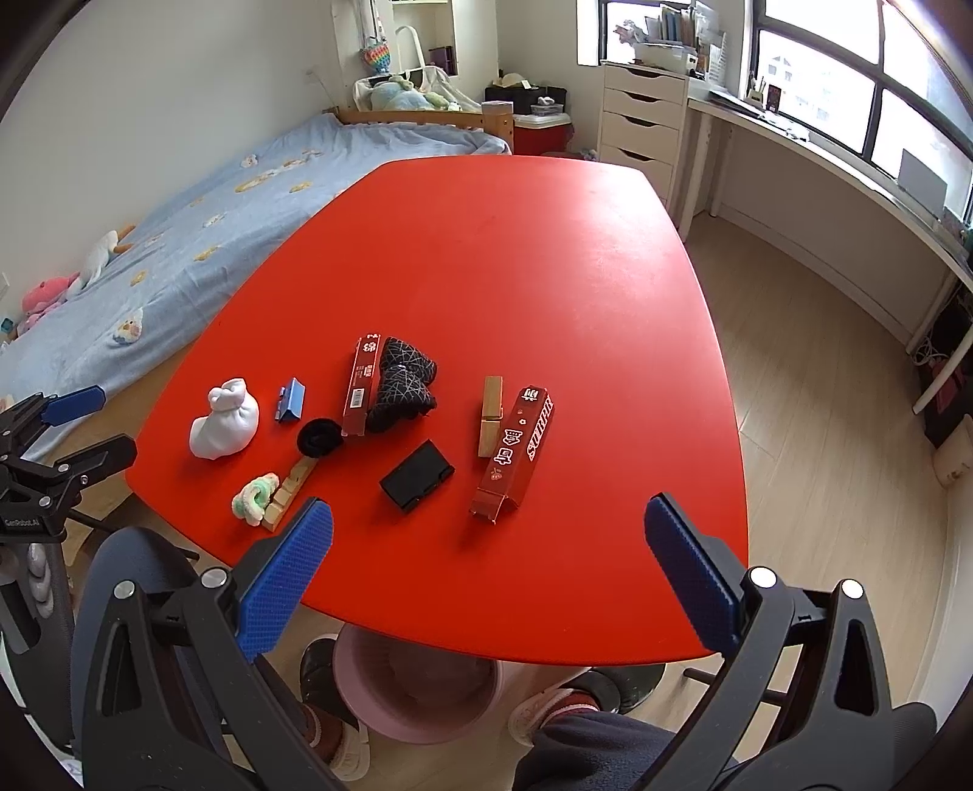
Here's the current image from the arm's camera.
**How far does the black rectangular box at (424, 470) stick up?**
0.015m

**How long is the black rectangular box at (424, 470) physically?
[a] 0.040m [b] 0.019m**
a

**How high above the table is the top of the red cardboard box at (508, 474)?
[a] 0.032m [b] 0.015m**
b

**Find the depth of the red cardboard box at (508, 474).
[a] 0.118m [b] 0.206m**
b

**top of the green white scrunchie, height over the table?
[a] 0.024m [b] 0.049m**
a

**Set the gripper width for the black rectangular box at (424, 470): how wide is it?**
0.024m

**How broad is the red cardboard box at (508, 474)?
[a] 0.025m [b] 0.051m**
a

